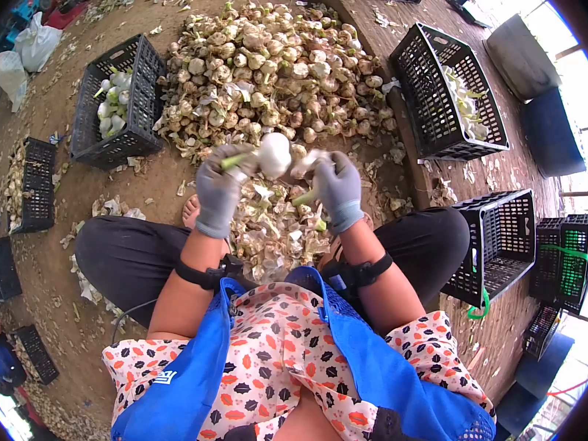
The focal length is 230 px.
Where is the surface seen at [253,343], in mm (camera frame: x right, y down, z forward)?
(-39, 120, 195)

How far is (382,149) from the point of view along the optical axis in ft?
2.551

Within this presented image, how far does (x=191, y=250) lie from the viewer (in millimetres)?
308

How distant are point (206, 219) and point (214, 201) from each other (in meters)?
0.031

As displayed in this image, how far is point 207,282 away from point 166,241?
149 millimetres

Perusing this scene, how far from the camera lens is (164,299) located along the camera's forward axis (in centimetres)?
29.1

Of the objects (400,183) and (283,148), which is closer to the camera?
(283,148)

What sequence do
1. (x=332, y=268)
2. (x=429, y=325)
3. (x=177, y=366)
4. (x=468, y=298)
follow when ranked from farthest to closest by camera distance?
(x=468, y=298) → (x=332, y=268) → (x=429, y=325) → (x=177, y=366)

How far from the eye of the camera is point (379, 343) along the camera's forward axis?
7.93 inches

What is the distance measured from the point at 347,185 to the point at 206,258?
23.7 cm

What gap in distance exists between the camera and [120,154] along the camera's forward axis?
2.032 feet

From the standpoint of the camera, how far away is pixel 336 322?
21.7 cm

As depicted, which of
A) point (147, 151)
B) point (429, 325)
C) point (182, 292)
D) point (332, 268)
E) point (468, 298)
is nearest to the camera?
point (429, 325)

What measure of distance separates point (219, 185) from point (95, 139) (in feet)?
2.587

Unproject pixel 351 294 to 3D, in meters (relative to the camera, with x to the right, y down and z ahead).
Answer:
(0.099, 0.128, 0.367)

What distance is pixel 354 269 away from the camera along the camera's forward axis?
0.342 metres

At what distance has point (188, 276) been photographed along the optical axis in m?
0.310

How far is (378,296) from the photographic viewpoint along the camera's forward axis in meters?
0.333

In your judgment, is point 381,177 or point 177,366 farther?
point 381,177

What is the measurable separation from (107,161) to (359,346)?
3.150ft

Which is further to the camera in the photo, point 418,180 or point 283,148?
point 418,180

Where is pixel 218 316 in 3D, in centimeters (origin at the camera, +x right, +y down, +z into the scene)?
(-8.5, 11.0, 23.2)

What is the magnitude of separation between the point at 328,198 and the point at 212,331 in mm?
237
